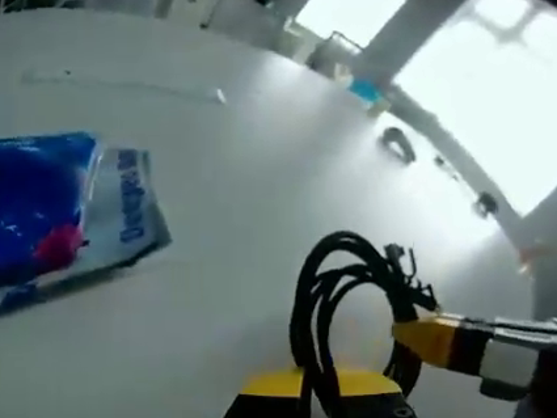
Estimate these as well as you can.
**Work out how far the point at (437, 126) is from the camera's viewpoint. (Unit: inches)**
approximately 77.6in

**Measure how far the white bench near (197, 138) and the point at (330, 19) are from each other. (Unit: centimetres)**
approximately 372.9cm

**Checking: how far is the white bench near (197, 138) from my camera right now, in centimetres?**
approximately 28.3cm

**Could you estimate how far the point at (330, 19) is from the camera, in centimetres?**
approximately 300.5cm

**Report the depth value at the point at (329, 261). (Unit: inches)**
approximately 9.6in

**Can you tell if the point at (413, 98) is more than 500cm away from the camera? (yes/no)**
no

